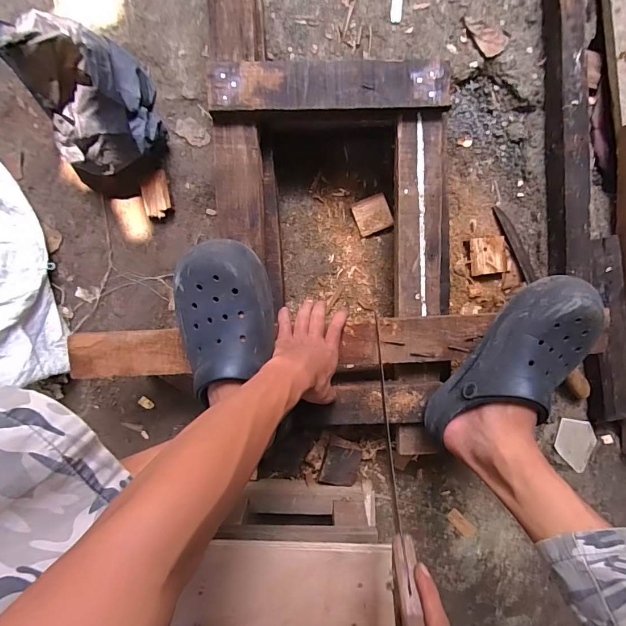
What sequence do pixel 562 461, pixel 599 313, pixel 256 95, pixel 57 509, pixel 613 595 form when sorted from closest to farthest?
pixel 57 509
pixel 613 595
pixel 599 313
pixel 256 95
pixel 562 461

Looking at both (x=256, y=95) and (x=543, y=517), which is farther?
(x=256, y=95)

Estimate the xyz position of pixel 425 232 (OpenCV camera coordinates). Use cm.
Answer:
(16.5, -11.2, 57.1)

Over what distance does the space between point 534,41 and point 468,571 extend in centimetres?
93.8

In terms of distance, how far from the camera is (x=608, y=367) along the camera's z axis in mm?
627

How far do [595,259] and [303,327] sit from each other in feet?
1.628

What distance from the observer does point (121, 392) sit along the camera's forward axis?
2.333ft

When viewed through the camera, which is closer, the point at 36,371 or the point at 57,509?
the point at 57,509

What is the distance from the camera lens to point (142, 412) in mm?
718

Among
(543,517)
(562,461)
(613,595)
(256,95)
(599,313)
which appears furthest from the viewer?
(562,461)

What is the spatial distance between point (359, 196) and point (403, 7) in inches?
11.69

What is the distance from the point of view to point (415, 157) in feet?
1.876

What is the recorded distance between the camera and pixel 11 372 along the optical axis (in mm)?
598

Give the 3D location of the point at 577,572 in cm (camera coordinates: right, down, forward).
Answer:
(25.8, 25.3, 33.9)

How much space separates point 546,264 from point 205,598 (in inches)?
28.19

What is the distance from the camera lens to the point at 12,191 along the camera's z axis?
67.1 cm

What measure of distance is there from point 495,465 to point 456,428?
6.8 centimetres

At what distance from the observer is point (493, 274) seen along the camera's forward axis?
0.667 meters

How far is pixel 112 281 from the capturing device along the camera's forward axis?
0.690 meters

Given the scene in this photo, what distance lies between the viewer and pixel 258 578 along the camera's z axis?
1.392 feet

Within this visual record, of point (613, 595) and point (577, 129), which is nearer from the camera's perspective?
point (613, 595)

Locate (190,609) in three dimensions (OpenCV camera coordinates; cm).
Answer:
(-13.6, 33.5, 41.9)

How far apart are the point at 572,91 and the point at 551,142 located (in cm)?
7.0
